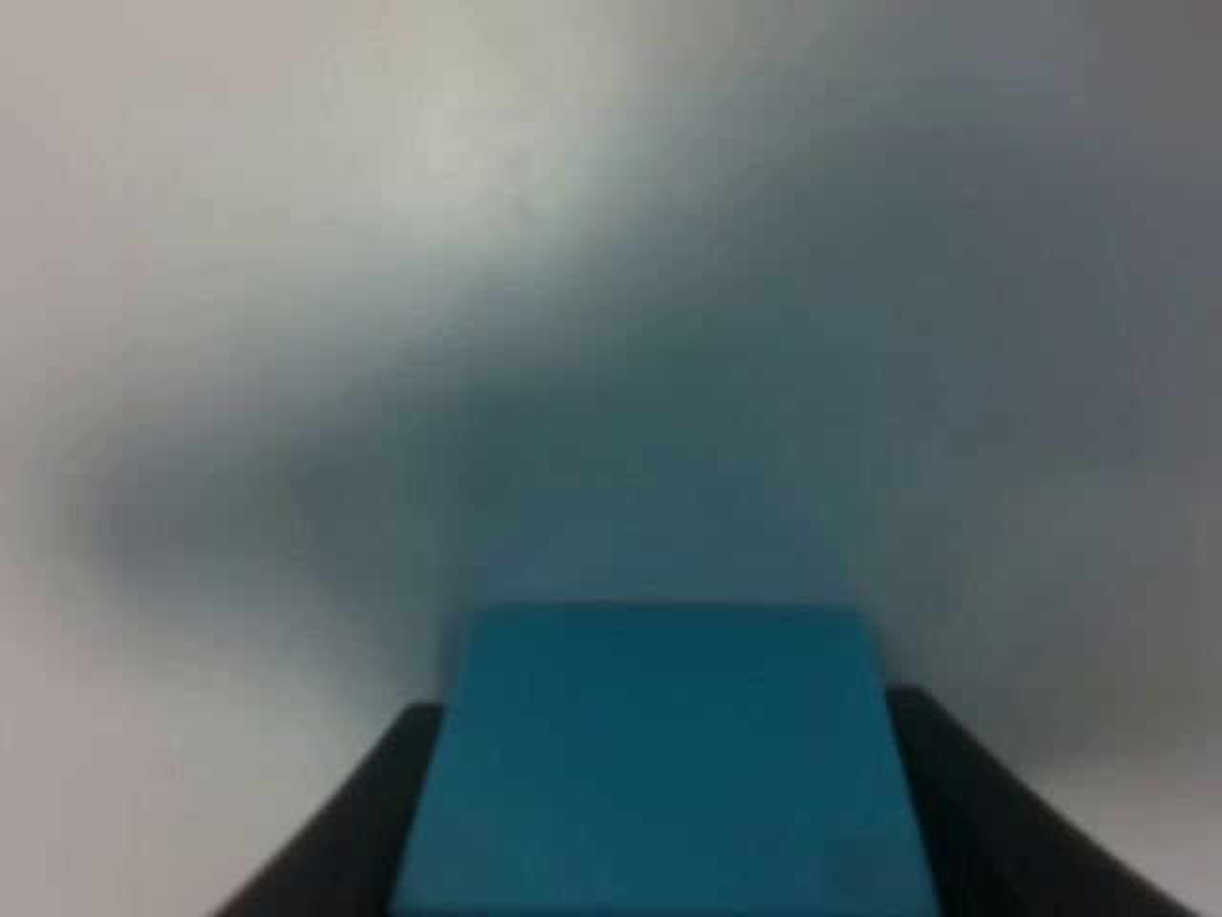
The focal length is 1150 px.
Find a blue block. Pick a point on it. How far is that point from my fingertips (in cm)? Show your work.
Where the fingertips would meet: at (651, 760), depth ~ 12.0 cm
Blue block: at (652, 763), depth ~ 9.8 cm
Forward = object depth - fingertip depth = 9.8 - 12.0 = -2.2 cm
Right of the fingertips ~ -0.1 cm
Down from the fingertips ~ -0.5 cm
Total distance = sqrt(forward**2 + right**2 + down**2) = sqrt((-2.2)**2 + (-0.1)**2 + (-0.5)**2) = 2.3 cm
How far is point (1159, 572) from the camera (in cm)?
10.9
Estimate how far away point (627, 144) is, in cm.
9.6
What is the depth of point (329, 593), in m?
0.118
